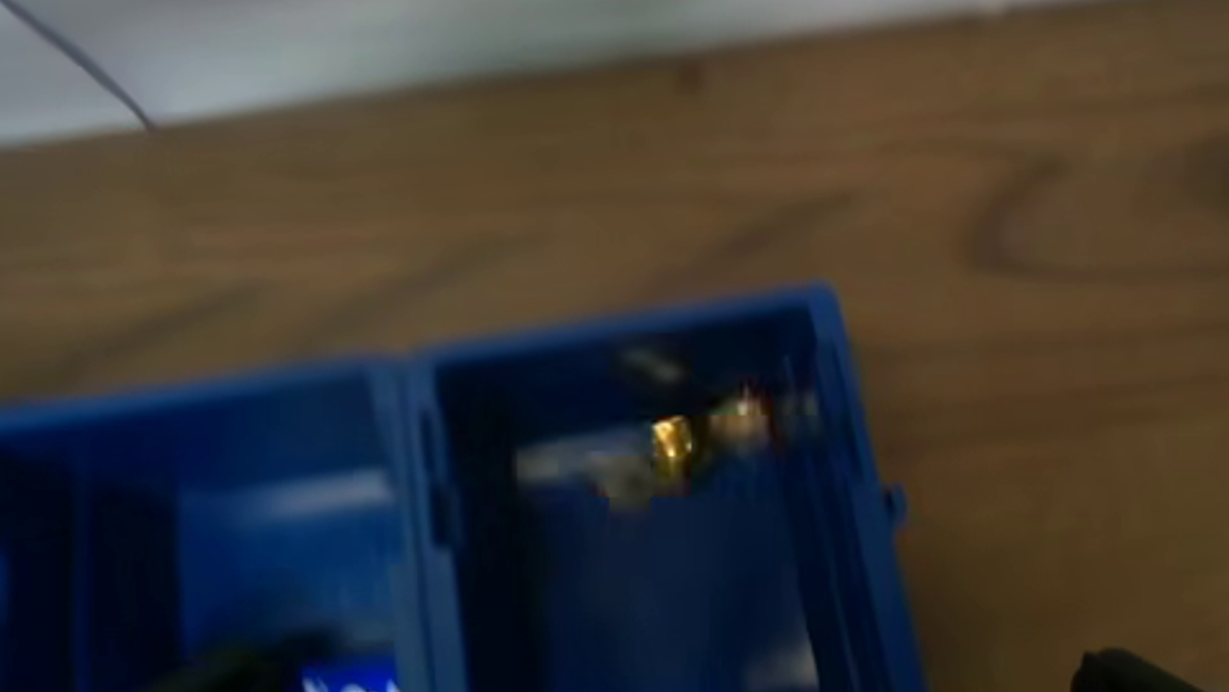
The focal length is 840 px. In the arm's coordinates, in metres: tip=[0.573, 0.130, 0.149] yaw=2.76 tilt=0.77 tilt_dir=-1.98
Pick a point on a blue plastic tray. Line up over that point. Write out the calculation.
Blue plastic tray: at (876, 595)
Going straight down, the gripper lands at: (676, 637)
Error right in the picture ≈ 0.040 m
Error up in the picture ≈ 0.011 m
Picture right, in the arm's axes = (cos(yaw), sin(yaw)) = (cos(2.76), sin(2.76)) = (-0.928, 0.372)
Picture up, in the arm's axes = (-sin(yaw), cos(yaw)) = (-0.372, -0.928)
Move = error right × picture right + error up × picture up = 0.040 × (-0.928, 0.372) + 0.011 × (-0.372, -0.928) = (-0.041, 0.005) m
New position = tip + move = (0.573, 0.130) + (-0.041, 0.005) = (0.532, 0.135) m
Distance to move = √((-0.041)² + 0.005²) = 0.041 m
Lined up before moving (within 0.02 m)? 0.041 ≥ 0.02, so no
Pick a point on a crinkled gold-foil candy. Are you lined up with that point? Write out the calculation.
Crinkled gold-foil candy: at (684, 439)
Going straight down, the gripper lands at: (676, 637)
Error right in the picture ≈ 0.001 m
Error up in the picture ≈ 0.059 m
Picture right, in the arm's axes = (cos(yaw), sin(yaw)) = (cos(2.76), sin(2.76)) = (-0.928, 0.372)
Picture up, in the arm's axes = (-sin(yaw), cos(yaw)) = (-0.372, -0.928)
Move = error right × picture right + error up × picture up = 0.001 × (-0.928, 0.372) + 0.059 × (-0.372, -0.928) = (-0.023, -0.054) m
New position = tip + move = (0.573, 0.130) + (-0.023, -0.054) = (0.550, 0.076) m
Distance to move = √((-0.023)² + (-0.054)²) = 0.059 m
Lined up (within 0.02 m)? 0.059 ≥ 0.02, so no
